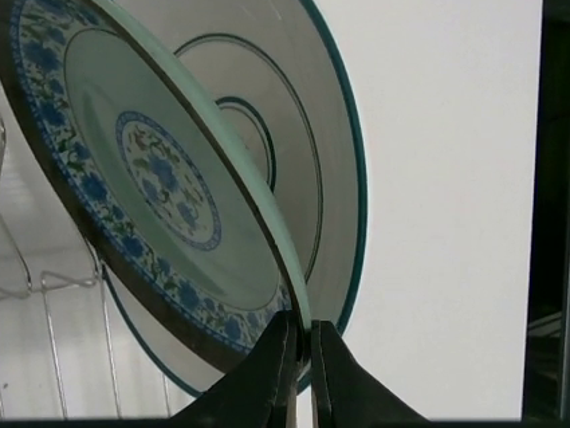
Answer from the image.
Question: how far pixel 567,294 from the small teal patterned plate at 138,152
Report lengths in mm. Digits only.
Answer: 694

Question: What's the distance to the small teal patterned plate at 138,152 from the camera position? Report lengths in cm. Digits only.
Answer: 18.9

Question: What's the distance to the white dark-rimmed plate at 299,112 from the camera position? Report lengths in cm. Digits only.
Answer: 16.4

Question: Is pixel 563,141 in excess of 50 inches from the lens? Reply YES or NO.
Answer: NO

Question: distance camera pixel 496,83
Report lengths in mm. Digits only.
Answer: 488

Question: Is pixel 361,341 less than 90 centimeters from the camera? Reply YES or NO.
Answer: YES

